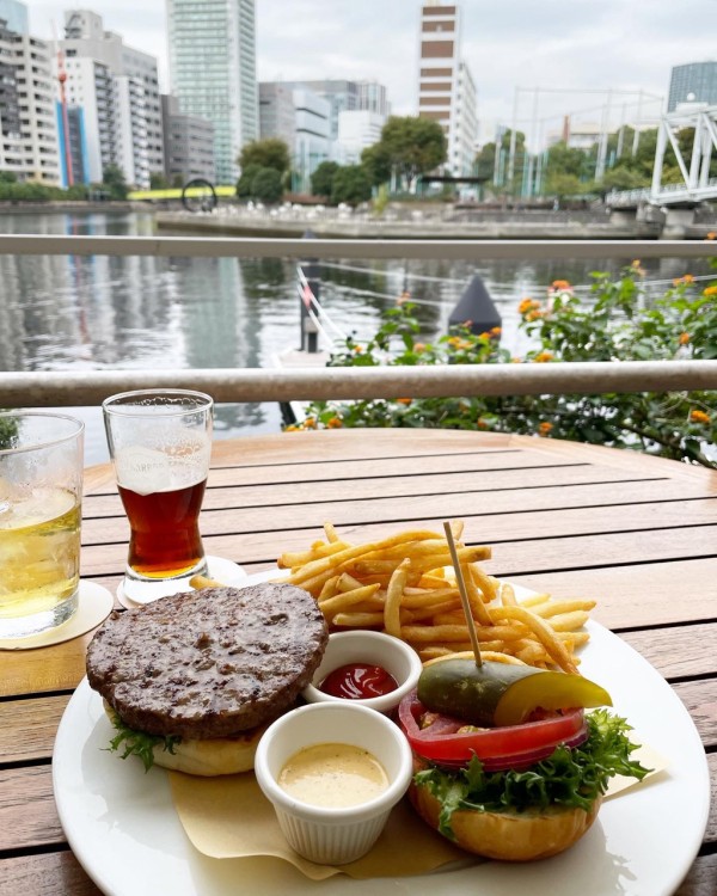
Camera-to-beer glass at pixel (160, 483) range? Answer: Roughly 63.6cm.
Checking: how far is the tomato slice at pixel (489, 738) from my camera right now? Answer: Roughly 42.3cm.
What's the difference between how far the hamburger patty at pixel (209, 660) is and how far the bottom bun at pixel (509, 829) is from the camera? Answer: Roughly 7.0cm.
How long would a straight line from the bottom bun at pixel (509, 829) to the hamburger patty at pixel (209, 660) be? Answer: Roughly 16.0cm.
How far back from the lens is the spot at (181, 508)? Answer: Roughly 64.6cm.
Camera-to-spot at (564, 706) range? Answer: Roughly 44.1cm.
